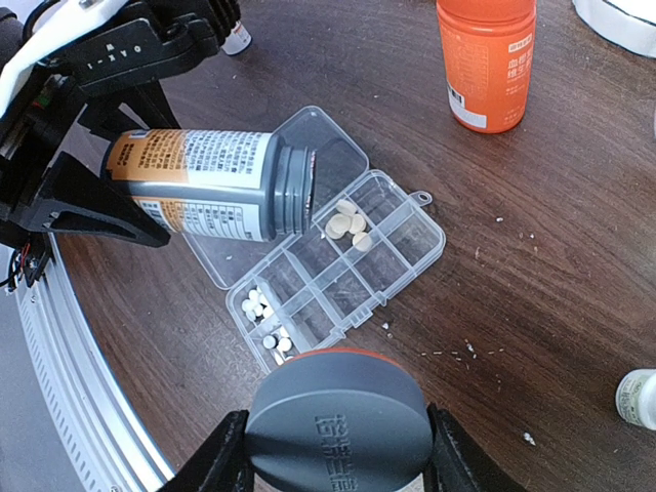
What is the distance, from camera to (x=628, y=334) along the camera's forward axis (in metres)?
0.139

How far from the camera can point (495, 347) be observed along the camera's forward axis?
0.166m

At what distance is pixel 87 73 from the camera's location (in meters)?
0.079

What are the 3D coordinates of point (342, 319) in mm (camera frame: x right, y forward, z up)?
(6, 190, -42)

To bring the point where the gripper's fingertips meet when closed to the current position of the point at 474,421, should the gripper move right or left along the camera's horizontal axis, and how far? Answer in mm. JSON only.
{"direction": "right", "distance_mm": 73}

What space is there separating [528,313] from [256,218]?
0.147 meters

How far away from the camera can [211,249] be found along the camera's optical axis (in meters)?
0.249

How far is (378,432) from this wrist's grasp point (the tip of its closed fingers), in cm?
2.1

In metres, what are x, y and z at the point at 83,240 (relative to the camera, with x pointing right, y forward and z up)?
(-0.283, 0.325, 0.003)

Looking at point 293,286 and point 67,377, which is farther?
point 67,377

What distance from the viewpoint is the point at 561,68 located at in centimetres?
20.1

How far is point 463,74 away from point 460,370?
160mm

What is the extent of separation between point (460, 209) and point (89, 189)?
0.193 meters

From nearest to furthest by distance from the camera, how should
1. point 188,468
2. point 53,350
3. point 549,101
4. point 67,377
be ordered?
point 188,468 < point 549,101 < point 67,377 < point 53,350

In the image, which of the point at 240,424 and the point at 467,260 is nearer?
the point at 240,424

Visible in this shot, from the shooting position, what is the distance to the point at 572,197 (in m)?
0.174

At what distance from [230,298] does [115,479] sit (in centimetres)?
20.8

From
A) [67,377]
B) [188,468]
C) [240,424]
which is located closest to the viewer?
[188,468]

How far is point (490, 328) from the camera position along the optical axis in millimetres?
170

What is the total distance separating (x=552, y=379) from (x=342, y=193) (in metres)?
0.164

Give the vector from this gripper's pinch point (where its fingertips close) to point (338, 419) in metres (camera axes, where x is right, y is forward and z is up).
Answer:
(0.000, -0.018, 0.013)

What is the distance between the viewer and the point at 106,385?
9.73 inches

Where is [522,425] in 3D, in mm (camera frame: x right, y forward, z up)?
(100, 147, -96)

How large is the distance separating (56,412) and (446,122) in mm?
460

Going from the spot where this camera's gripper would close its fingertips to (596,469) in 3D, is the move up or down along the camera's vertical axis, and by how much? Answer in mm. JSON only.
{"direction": "down", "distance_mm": 68}

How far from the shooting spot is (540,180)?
7.26 inches

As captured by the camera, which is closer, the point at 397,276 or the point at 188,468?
the point at 188,468
